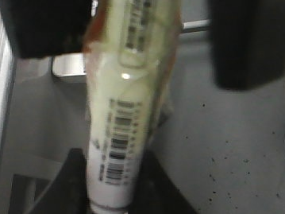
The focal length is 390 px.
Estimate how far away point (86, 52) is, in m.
0.08
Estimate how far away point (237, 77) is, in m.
0.07
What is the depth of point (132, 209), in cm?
10.4
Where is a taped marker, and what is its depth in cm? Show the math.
Position in the image: (131, 91)
Endpoints: (85, 58), (169, 78)
Apparent span = √((169 - 85)² + (78 - 58)²) = 86 px
Physical span ≈ 1.8 cm
Depth = focal length · physical span / apparent span = 390 · 1.8 / 86 = 8.2 cm
